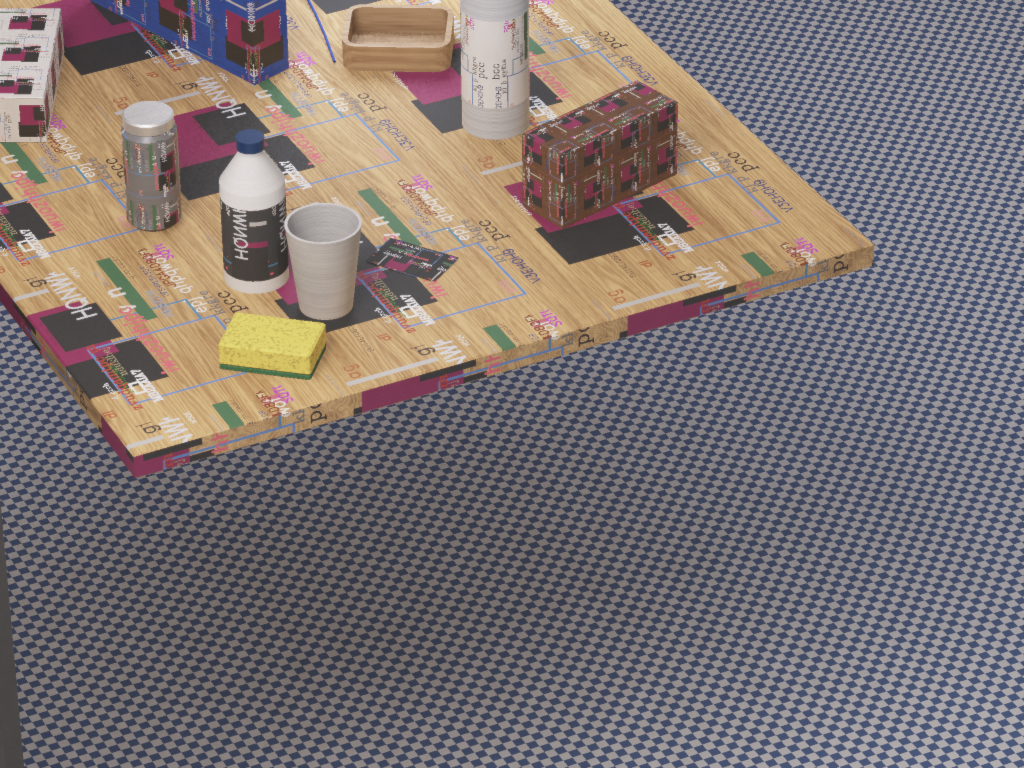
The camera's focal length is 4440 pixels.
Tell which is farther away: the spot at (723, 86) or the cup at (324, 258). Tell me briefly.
Probably the spot at (723, 86).

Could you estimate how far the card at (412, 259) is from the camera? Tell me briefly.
The camera is 474 cm from the card at (412, 259).

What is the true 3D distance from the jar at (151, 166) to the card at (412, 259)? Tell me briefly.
~30 cm

